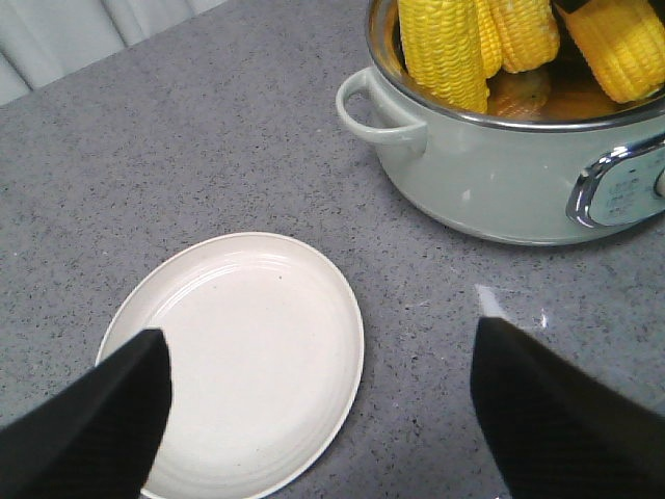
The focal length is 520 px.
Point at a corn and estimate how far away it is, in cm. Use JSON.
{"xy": [440, 28], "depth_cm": 29.7}
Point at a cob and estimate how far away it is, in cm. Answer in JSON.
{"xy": [525, 23], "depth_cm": 37.4}
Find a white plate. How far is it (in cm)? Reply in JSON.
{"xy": [257, 314], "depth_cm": 39.6}
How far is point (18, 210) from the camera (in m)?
0.533
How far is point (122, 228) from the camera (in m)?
0.488
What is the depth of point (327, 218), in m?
0.446
